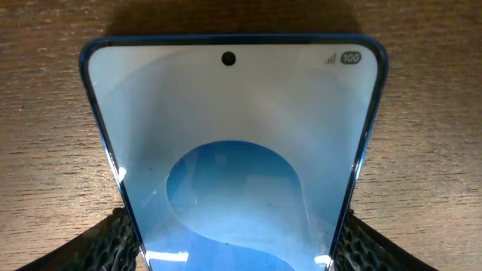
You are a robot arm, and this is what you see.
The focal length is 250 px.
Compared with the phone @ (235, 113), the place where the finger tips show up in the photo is lower.
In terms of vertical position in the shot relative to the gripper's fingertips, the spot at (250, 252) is further down.
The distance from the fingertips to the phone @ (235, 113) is 5.1 cm.
